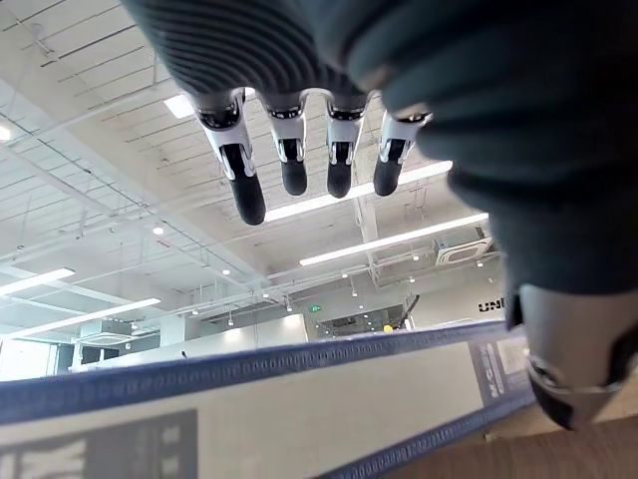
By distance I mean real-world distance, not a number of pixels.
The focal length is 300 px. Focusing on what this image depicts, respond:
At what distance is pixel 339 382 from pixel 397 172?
11.5 cm

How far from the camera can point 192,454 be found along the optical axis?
0.206 ft

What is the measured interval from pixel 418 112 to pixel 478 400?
11.3 cm

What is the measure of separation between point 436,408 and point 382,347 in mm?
31

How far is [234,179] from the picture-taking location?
0.151 meters

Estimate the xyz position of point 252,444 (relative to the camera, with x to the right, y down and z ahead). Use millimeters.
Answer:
(-18, 46, 70)

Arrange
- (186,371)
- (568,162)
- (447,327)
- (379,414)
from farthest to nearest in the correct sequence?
1. (447,327)
2. (379,414)
3. (186,371)
4. (568,162)

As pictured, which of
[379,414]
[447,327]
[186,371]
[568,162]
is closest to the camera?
[568,162]

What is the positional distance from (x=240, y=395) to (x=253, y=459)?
0.014 m

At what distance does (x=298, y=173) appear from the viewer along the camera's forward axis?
178 mm

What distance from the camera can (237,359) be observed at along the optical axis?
0.074m

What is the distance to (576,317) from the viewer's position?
0.200 ft

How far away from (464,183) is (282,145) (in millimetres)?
108

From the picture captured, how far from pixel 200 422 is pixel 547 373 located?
0.082 m

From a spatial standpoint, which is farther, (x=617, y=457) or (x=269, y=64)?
(x=617, y=457)

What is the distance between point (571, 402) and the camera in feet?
0.244

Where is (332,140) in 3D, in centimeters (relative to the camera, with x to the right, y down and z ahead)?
(0.2, -5.4, 15.5)

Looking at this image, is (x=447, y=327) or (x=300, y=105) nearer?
(x=300, y=105)

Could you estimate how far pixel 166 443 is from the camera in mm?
61

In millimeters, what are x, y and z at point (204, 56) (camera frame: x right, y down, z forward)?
(-25, -39, 62)

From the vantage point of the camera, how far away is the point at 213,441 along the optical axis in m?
0.066

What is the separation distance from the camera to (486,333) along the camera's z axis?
0.138m

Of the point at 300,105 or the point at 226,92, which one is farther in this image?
the point at 300,105
